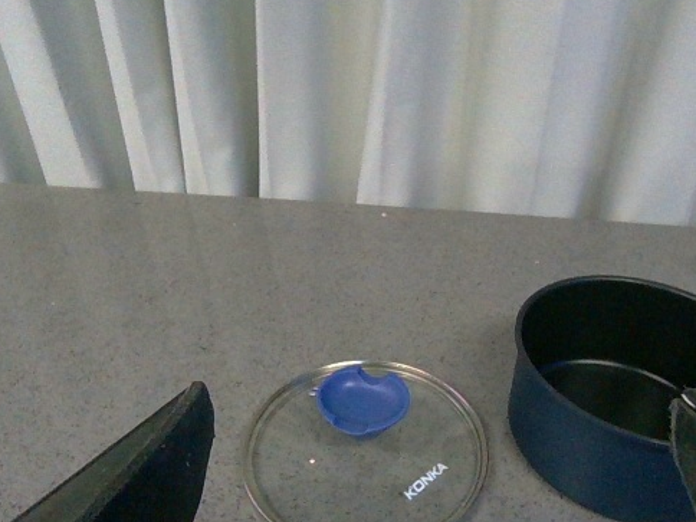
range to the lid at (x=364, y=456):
392 millimeters
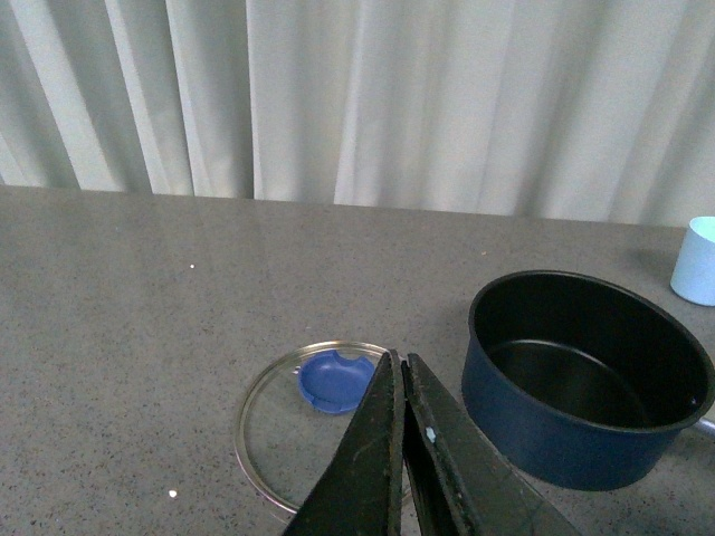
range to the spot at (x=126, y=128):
691 millimeters
